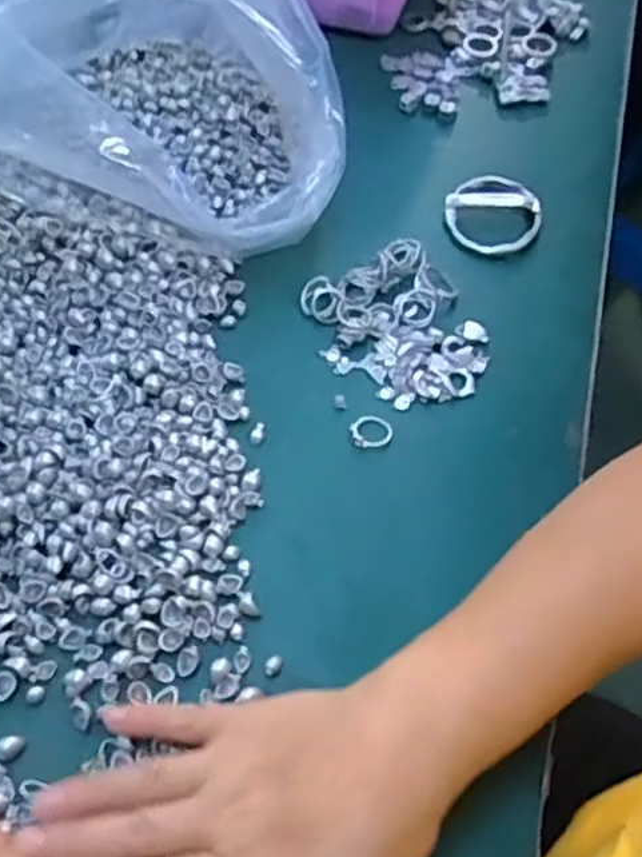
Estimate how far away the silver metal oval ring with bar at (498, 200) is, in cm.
49.6
